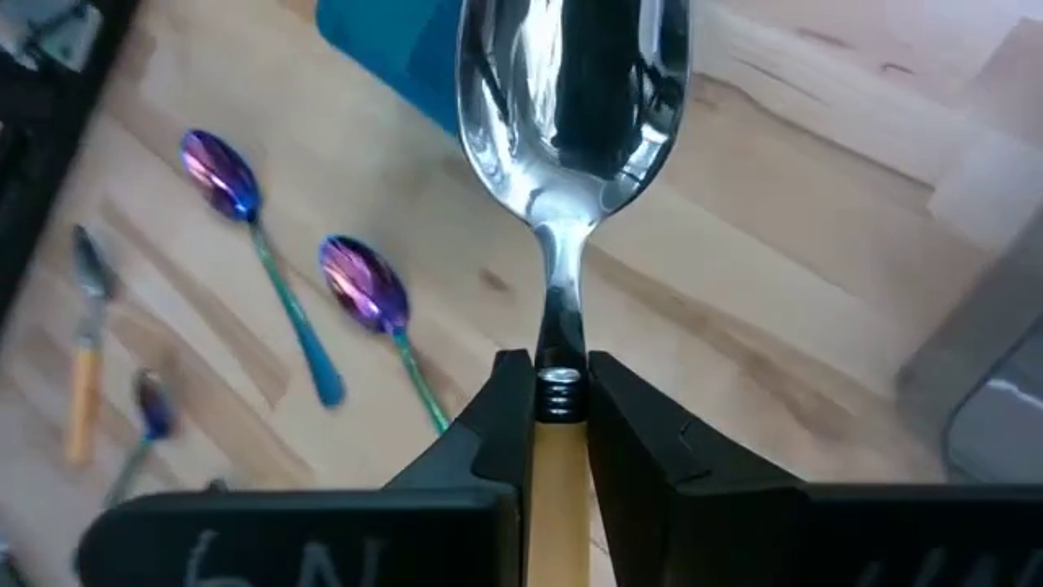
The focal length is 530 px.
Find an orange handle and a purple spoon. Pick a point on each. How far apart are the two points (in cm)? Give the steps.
Orange handle: pixel (88, 356), depth ≈ 41.8 cm
Purple spoon: pixel (364, 282), depth ≈ 29.8 cm
Difference in the image plane ≈ 26.2 cm
Depth difference = 41.8 − 29.8 = 12.0 cm
Distance = √(difference in the image plane² + depth difference²) = √(26.2² + 12.0²) = 28.8 cm
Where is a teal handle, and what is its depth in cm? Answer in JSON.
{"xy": [320, 364], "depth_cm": 34.0}
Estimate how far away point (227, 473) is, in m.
0.37
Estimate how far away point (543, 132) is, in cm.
9.9
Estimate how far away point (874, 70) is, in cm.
23.6
